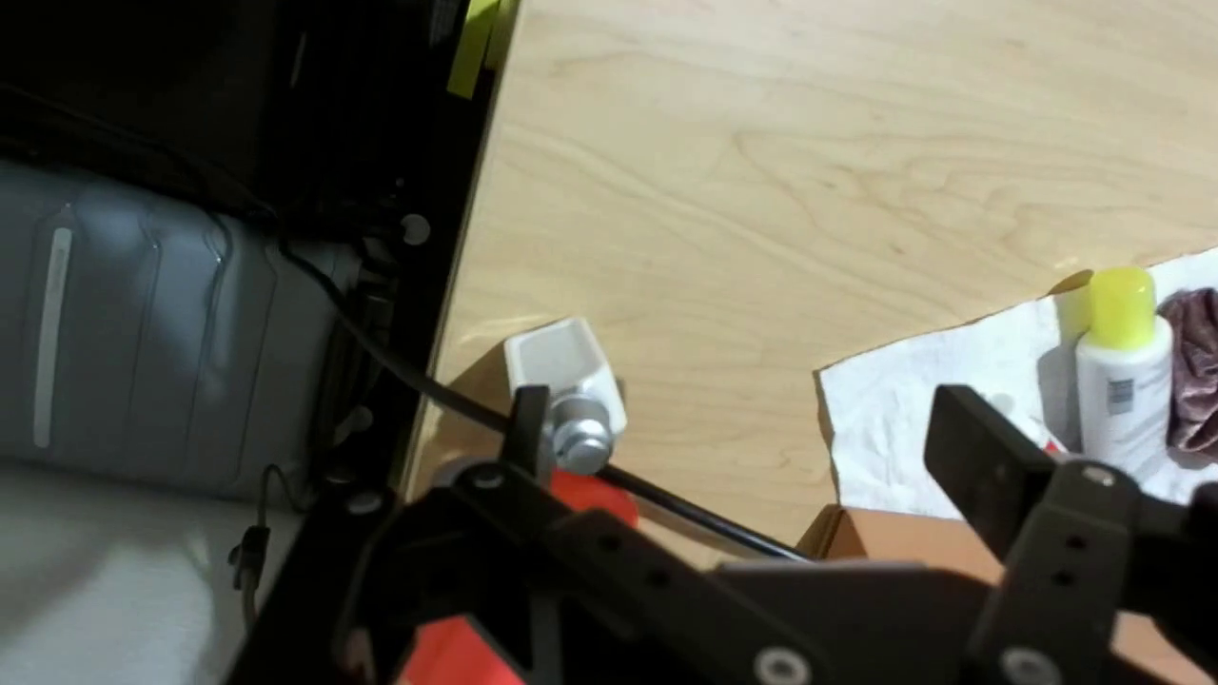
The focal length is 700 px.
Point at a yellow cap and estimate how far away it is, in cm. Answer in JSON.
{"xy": [1123, 286], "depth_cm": 27.9}
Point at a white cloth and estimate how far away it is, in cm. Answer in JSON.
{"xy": [1004, 355], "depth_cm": 30.0}
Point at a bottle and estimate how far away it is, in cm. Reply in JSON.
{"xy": [1123, 353], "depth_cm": 28.5}
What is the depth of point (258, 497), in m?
0.841
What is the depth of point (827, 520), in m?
0.314
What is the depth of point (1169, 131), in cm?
28.1
